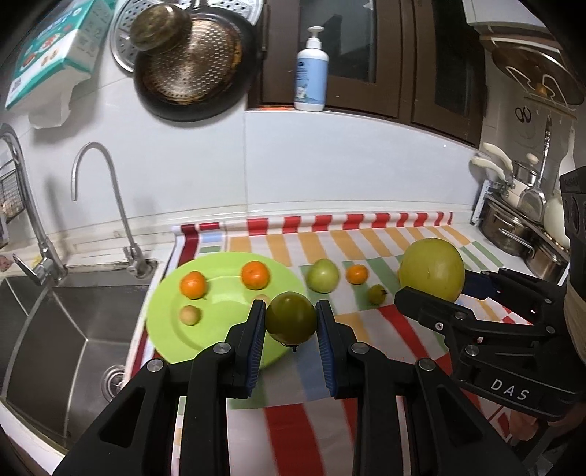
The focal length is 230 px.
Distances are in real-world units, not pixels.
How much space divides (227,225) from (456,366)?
1.387 feet

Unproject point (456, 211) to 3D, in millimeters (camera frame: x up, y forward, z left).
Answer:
(115, 547, -512)

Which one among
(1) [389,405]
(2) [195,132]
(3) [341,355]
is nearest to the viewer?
(1) [389,405]

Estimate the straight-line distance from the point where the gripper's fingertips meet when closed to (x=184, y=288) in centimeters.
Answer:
21.0

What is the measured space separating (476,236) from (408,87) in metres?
0.473

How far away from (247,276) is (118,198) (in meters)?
0.252

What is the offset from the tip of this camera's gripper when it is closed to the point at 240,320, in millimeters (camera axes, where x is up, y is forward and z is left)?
(-58, 146, 65)

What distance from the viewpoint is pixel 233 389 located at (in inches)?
2.53

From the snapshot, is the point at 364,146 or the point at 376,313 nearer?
the point at 376,313

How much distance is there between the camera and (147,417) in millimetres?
40

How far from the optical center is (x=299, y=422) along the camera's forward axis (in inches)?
6.78

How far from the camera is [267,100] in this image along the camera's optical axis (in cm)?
38.9

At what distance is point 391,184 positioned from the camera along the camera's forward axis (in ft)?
1.568

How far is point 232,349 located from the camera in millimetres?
76

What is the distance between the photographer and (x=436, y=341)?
24.6 centimetres

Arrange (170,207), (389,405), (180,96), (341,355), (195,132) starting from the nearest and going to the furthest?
1. (389,405)
2. (341,355)
3. (180,96)
4. (195,132)
5. (170,207)

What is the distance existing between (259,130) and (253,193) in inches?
4.98

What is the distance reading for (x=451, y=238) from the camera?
488mm

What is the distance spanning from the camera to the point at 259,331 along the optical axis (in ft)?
0.306

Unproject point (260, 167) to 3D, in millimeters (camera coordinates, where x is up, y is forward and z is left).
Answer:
(154, 406, 57)

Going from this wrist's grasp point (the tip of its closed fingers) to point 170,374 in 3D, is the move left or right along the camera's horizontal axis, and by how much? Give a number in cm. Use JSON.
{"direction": "left", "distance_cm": 4.4}

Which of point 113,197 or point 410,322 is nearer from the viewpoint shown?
point 410,322

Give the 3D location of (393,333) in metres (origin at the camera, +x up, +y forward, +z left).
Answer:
(-0.114, 0.265, -0.139)

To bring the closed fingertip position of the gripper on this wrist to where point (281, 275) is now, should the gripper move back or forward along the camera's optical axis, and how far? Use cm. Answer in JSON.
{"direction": "forward", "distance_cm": 20.4}

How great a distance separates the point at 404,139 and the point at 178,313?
55.0 centimetres

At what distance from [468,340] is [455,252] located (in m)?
0.062
